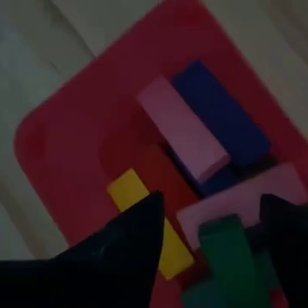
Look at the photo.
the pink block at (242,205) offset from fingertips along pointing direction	43 millimetres
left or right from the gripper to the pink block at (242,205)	Right
